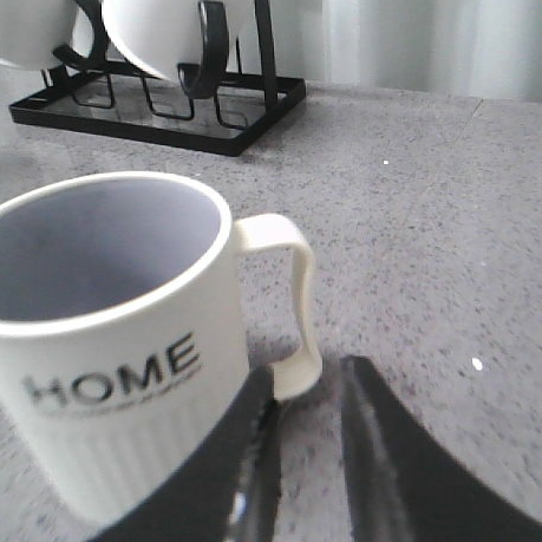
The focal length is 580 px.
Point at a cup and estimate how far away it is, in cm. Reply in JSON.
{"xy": [89, 294], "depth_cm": 19.2}
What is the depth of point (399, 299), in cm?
27.4
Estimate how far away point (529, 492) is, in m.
0.188
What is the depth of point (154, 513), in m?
0.068
